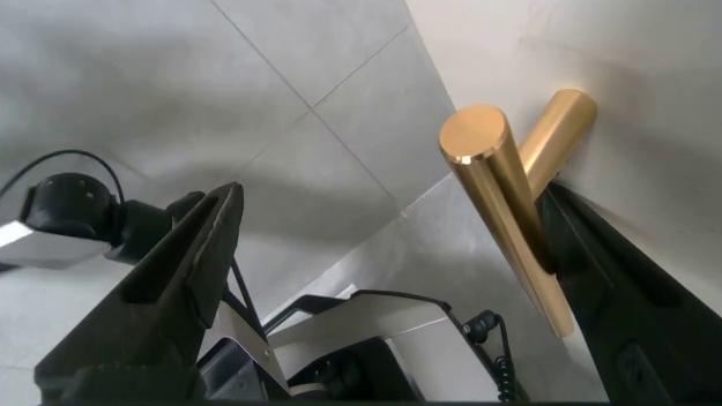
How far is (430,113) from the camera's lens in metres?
0.76

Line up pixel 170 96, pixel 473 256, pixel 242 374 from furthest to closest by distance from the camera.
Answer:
pixel 473 256
pixel 170 96
pixel 242 374

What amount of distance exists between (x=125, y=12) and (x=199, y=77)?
11.6 centimetres

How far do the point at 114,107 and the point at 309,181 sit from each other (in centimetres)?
35.2

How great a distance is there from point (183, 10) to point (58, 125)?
23.6cm

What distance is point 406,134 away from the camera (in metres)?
0.78

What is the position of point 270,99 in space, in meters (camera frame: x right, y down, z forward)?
(-0.147, -0.169, 0.615)

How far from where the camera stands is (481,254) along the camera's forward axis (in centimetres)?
79.9

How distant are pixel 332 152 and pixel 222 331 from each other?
415mm

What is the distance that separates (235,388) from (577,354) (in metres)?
0.56

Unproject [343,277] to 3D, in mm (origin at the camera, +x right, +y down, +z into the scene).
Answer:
(-45, 194, 984)

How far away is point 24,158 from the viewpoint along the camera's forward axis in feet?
1.71

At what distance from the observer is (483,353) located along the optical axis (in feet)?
1.73

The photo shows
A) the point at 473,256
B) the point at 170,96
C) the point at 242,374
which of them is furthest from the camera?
the point at 473,256

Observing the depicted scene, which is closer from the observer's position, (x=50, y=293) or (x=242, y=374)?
(x=242, y=374)

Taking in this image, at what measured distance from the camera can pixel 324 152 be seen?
0.73 metres

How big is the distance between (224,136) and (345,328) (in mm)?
375

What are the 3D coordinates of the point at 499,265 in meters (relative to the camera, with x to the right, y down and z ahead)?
(0.281, 0.128, 0.770)

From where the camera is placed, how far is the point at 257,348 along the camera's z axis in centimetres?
42.8

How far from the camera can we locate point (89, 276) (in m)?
0.66

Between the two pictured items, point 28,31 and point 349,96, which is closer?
point 28,31

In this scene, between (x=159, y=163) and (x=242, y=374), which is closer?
(x=242, y=374)

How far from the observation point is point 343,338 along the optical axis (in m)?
0.61
